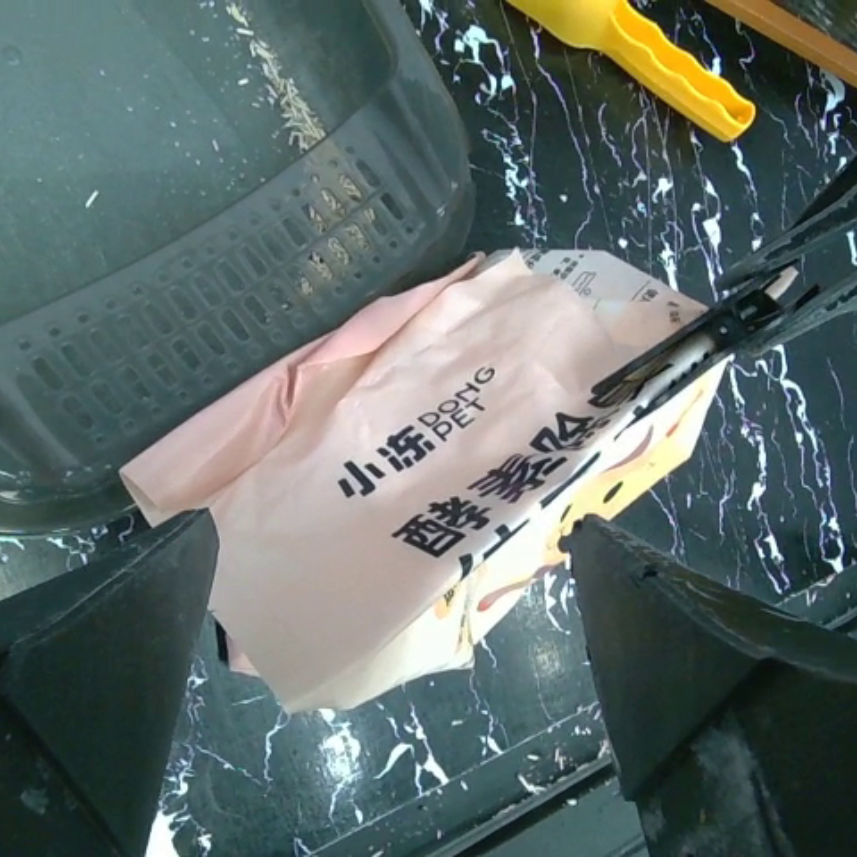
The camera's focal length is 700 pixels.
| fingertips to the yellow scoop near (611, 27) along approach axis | 37.0 cm |
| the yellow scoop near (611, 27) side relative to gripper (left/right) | Right |
